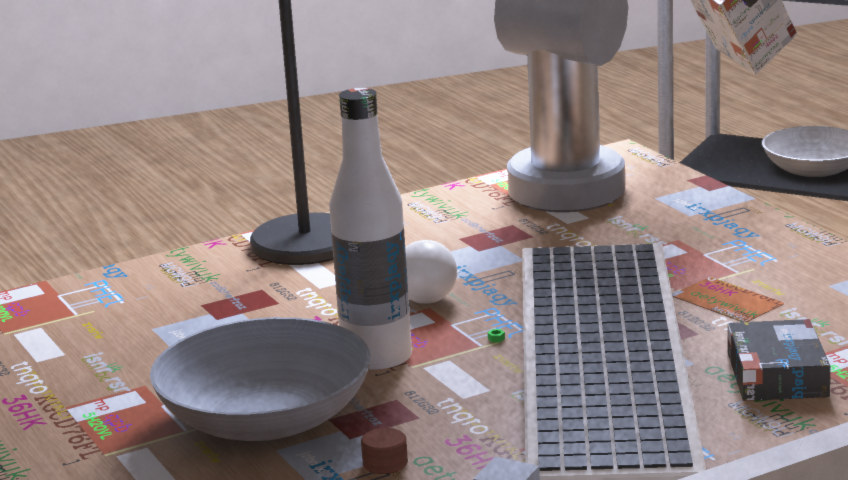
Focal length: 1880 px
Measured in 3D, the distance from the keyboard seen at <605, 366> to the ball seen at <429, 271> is 0.21 m.
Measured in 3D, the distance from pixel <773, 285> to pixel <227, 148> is 2.87 m.
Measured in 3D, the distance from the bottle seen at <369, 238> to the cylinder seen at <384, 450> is 0.20 m.
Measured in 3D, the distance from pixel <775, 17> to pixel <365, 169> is 0.81 m.
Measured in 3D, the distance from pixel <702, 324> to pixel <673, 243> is 0.18 m.
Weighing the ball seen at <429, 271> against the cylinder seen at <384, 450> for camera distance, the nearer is the cylinder.
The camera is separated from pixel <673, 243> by 1.78 m.
